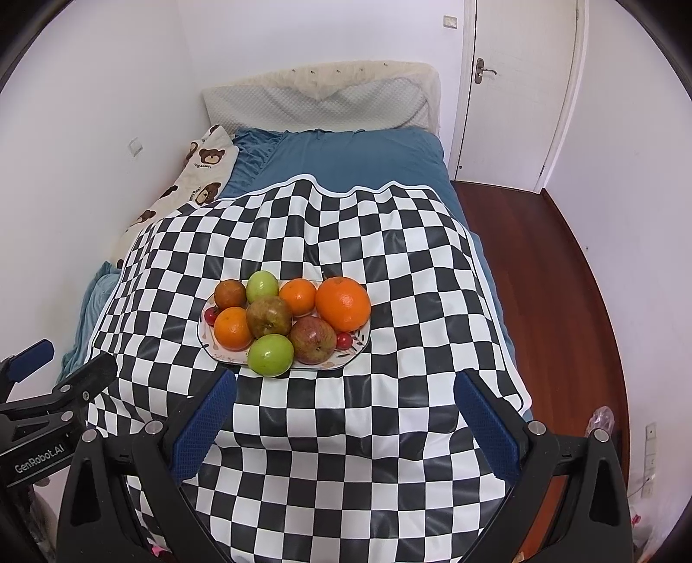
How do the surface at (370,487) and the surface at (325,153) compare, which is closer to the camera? surface at (370,487)
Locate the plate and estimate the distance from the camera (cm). (353,349), 39 centimetres
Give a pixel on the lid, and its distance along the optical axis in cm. Not in view.
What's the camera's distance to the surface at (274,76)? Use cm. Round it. 123
